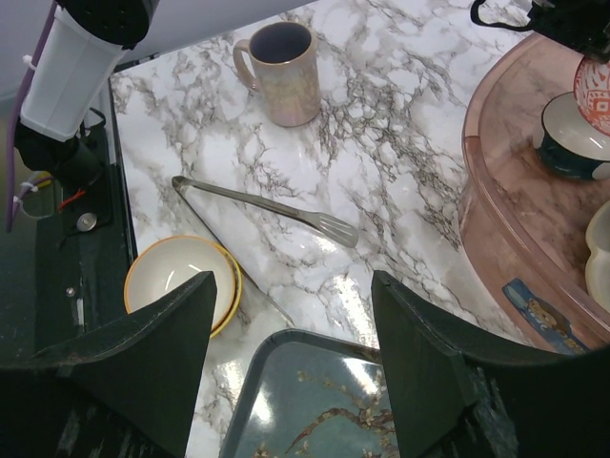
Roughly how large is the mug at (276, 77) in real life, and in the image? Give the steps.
Real span ≈ 13.4 cm
Opposite edges: (271, 24), (281, 125)
Span in the image = √((281 − 271)² + (125 − 24)²) = 101 px
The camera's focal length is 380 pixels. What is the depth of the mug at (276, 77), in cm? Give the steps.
Distance = focal length × real span / span in the image = 380 × 13.4 / 101 = 50.4 cm
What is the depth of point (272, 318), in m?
0.435
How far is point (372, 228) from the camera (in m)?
0.471
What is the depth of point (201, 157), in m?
0.558
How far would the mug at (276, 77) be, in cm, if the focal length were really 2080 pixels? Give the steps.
Distance = focal length × real span / span in the image = 2080 × 13.4 / 101 = 276.0 cm
